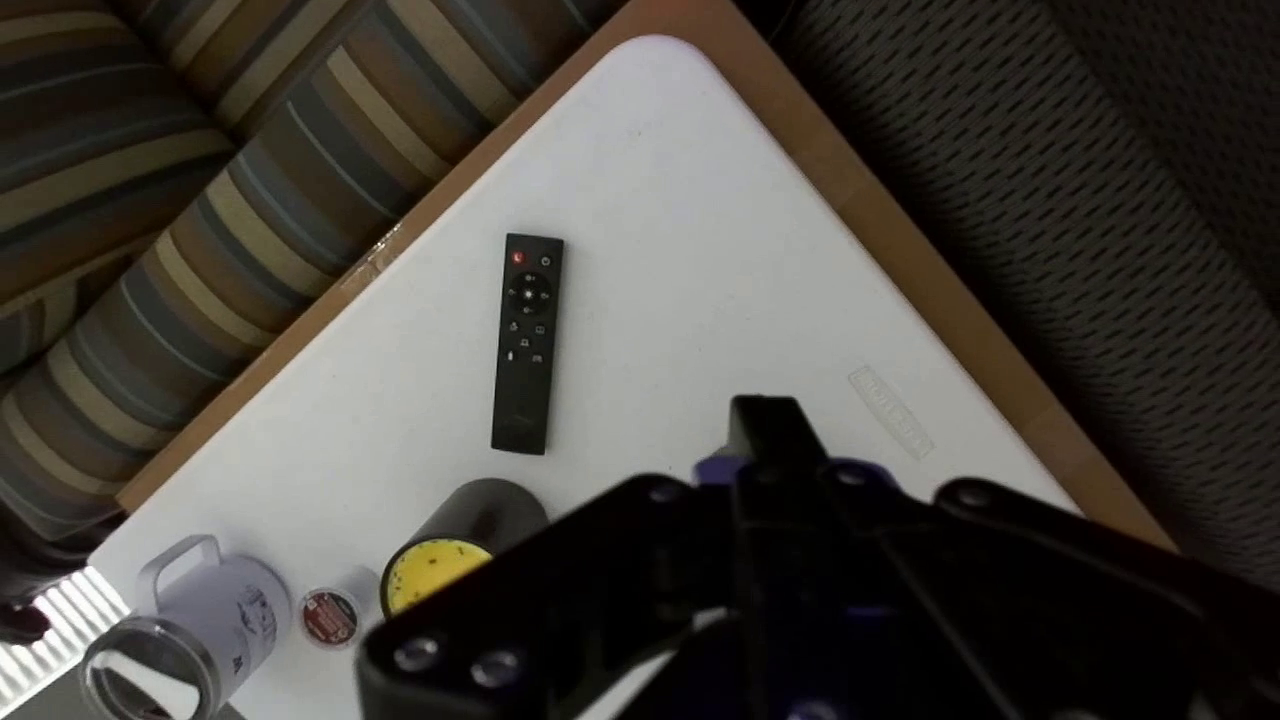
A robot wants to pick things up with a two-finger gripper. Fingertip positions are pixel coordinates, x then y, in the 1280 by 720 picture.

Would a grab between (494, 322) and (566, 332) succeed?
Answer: Yes

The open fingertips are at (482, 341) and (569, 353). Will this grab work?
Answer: Yes

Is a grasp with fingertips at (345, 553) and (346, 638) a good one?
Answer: Yes

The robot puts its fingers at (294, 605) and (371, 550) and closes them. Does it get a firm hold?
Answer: No

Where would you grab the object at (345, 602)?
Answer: [[320, 561], [367, 622]]

